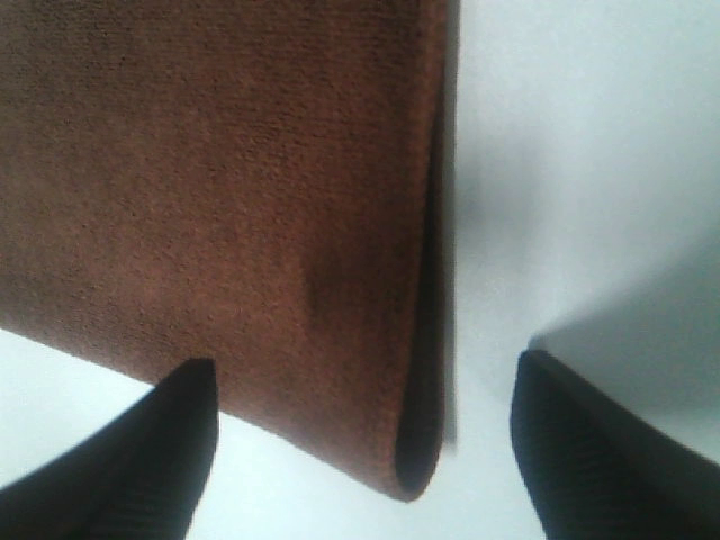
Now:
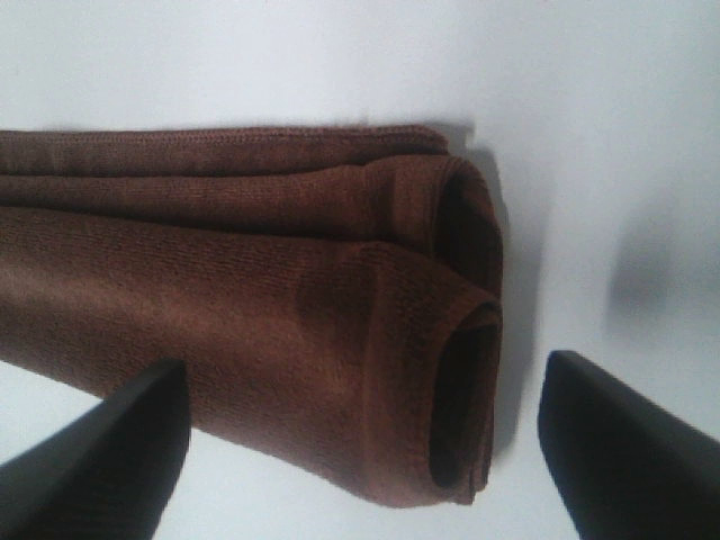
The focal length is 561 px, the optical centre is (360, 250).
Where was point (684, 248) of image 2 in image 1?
[611, 282]
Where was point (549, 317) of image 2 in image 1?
[463, 344]
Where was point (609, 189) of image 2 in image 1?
[522, 208]
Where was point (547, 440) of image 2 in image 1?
on the gripper
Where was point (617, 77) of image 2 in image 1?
[527, 66]
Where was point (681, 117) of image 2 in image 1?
[607, 122]
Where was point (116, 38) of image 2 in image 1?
out of view
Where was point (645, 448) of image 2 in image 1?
on the gripper
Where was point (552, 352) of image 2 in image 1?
on the gripper
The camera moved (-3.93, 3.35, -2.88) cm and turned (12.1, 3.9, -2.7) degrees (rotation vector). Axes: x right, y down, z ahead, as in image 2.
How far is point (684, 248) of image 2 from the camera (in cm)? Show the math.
In image 1: (611, 282)
Lens distortion: small
Without the rotation = (611, 282) rotated by (-12.1, -3.9, 2.7) degrees = (570, 413)
Shift in y = 413 - 248 = 165 px
Pixels from centre = 413 - 250 = 163 px
Depth = (focal length * move down - pixels from centre * move ahead) / shift = (561 * 3.35 - 163 * (-2.88)) / 165 = (1879.35 - (-469.44)) / 165 = 2348.79 / 165 = 14.2 cm
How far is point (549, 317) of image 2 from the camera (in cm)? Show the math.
In image 1: (463, 344)
Lens distortion: small
Without the rotation = (463, 344) rotated by (-12.1, -3.9, 2.7) degrees = (421, 475)
Shift in y = 475 - 317 = 158 px
Pixels from centre = 475 - 250 = 225 px
Depth = (focal length * move down - pixels from centre * move ahead) / shift = (561 * 3.35 - 225 * (-2.88)) / 158 = (1879.35 - (-648)) / 158 = 2527.35 / 158 = 16.0 cm
